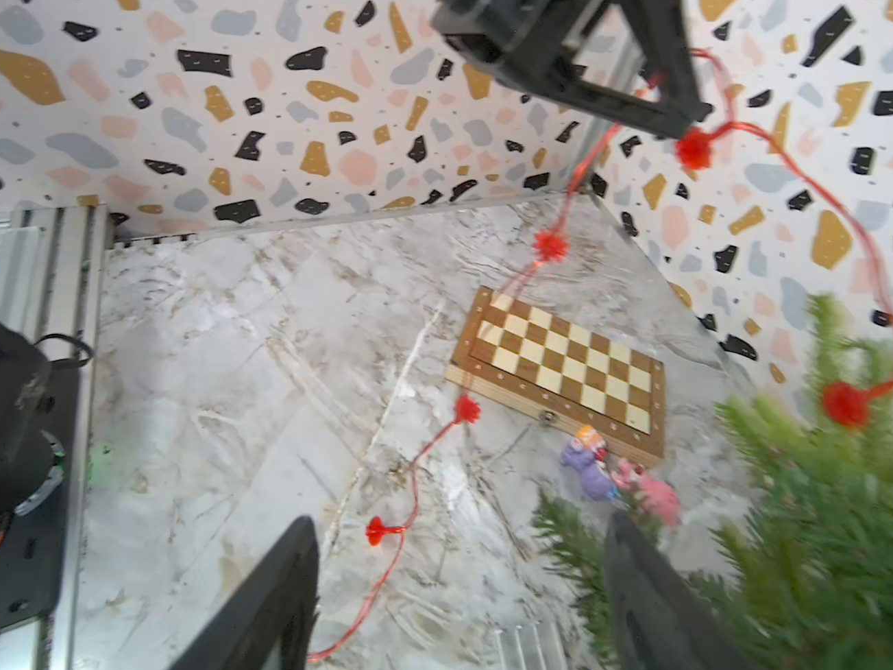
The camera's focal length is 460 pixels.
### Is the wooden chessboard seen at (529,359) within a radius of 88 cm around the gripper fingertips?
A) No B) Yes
B) Yes

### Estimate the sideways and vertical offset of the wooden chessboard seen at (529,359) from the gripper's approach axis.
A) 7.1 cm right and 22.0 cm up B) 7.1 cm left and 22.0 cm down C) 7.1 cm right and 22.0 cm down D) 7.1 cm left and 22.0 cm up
C) 7.1 cm right and 22.0 cm down

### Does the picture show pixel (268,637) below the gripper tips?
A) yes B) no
A) yes

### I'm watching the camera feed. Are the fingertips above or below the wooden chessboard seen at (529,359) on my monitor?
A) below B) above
A) below

